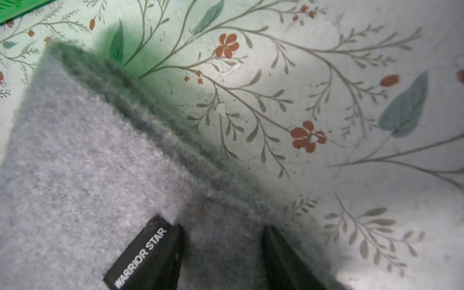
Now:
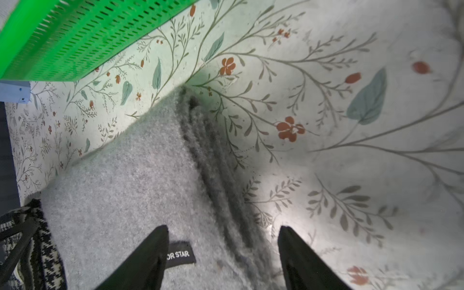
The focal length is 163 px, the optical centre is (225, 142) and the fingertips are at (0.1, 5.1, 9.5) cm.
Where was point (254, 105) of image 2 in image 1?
[262, 101]
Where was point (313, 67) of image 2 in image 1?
[343, 61]
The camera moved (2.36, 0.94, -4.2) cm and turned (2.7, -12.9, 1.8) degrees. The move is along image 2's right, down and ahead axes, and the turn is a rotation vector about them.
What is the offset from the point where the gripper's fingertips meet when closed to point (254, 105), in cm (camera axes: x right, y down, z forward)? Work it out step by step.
Same point in image 1: (262, 101)
Lens distortion: small
With the camera's turn undone = (262, 101) rotated by (-2.7, 12.9, -1.8) degrees = (301, 104)
Disparity in x = 301 - 254 = 47 px
Pixels from centre = 301 - 225 = 76 px
Depth = (focal length * move right - pixels from centre * move ahead) / disparity = (163 * 2.36 - 76 * (-4.2)) / 47 = (384.68 - (-319.2)) / 47 = 703.88 / 47 = 15.0 cm
Right of the camera ~ 2.7 cm
Down from the camera ~ -3.2 cm
From the fingertips = (right, down, depth) - fingertips = (2.7, -3.2, 15.0) - (0.1, 5.1, 9.5) = (2.6, -8.3, 5.5) cm
Would closing now pinch that exact spot? no
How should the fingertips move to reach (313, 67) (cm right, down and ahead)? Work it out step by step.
Same point in image 1: (343, 61)
Lens distortion: small
With the camera's turn undone = (343, 61) rotated by (-2.7, 12.9, -1.8) degrees = (403, 49)
Disparity in x = 403 - 313 = 90 px
Pixels from centre = 403 - 225 = 178 px
Depth = (focal length * move right - pixels from centre * move ahead) / disparity = (163 * 2.36 - 178 * (-4.2)) / 90 = (384.68 - (-747.6)) / 90 = 1132.28 / 90 = 12.6 cm
Right of the camera ~ 6.8 cm
Down from the camera ~ -5.5 cm
From the fingertips = (right, down, depth) - fingertips = (6.8, -5.5, 12.6) - (0.1, 5.1, 9.5) = (6.7, -10.6, 3.1) cm
Would closing now pinch that exact spot? no
